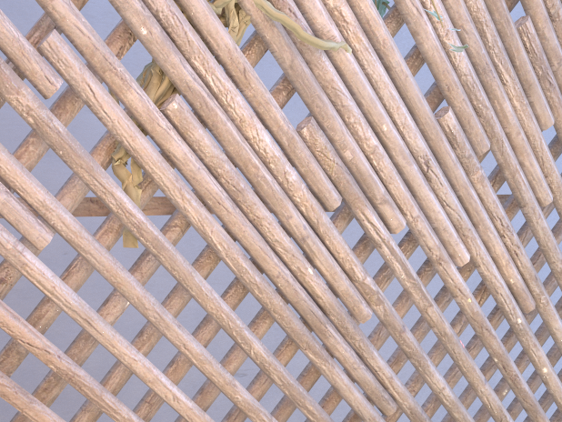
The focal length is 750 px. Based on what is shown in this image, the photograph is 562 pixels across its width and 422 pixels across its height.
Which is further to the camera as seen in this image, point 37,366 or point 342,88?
point 37,366

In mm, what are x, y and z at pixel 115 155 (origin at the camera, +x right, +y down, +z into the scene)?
(-245, -76, 1202)

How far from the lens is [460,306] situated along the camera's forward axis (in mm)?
1594

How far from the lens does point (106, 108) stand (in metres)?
1.15

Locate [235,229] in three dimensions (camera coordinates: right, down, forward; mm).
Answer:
(-73, 30, 1274)

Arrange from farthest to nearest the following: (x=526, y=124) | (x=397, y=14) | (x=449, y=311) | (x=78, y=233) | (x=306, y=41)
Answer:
(x=449, y=311)
(x=526, y=124)
(x=397, y=14)
(x=306, y=41)
(x=78, y=233)

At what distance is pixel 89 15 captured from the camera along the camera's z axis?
2594 mm

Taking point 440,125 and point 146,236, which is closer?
point 146,236

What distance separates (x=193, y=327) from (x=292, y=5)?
1624mm

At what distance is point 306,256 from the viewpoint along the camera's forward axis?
138cm

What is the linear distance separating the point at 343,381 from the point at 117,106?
61cm

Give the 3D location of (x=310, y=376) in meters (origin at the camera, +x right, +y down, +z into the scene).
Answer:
(0.06, 0.30, 1.44)

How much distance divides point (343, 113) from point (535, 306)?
73 centimetres

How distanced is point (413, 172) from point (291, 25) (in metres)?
0.35

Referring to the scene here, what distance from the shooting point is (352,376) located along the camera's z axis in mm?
1438

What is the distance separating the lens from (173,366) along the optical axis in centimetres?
128

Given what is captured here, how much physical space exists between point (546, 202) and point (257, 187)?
703mm

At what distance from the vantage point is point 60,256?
2.54 m

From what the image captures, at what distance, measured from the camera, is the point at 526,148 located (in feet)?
5.37

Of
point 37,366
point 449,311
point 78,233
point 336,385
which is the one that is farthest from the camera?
point 449,311

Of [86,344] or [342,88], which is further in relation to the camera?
[342,88]

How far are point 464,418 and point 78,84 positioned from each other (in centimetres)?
101

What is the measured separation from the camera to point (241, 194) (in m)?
1.28
